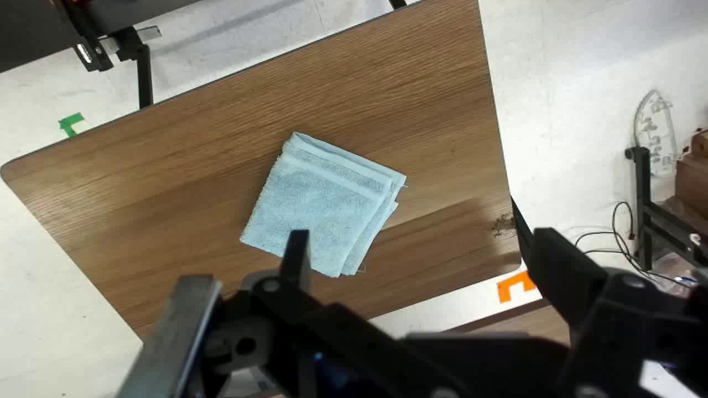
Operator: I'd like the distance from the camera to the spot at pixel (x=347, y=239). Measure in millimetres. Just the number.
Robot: 588
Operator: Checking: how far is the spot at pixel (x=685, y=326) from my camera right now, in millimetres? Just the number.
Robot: 102
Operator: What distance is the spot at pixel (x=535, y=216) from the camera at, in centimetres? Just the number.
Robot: 132.4
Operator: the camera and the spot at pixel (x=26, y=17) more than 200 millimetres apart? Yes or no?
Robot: yes
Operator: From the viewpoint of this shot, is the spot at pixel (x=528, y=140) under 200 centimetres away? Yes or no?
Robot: yes
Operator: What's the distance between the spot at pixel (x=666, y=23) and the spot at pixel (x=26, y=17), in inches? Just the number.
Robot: 54.3
